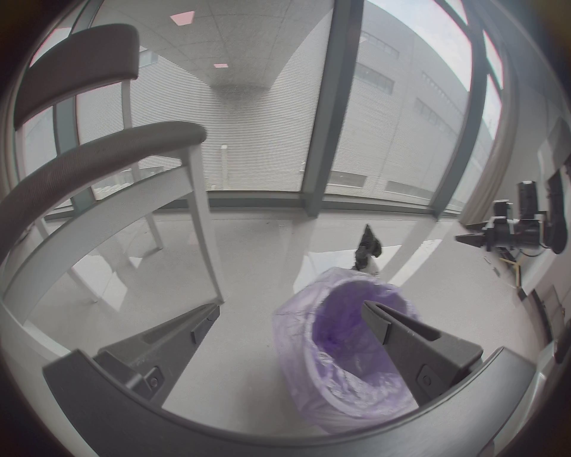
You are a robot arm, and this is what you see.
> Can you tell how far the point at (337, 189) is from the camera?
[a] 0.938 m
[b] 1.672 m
[a]
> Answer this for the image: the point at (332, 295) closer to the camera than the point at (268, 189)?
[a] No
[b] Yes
[b]
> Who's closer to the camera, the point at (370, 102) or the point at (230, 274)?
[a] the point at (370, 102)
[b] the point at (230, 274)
[b]
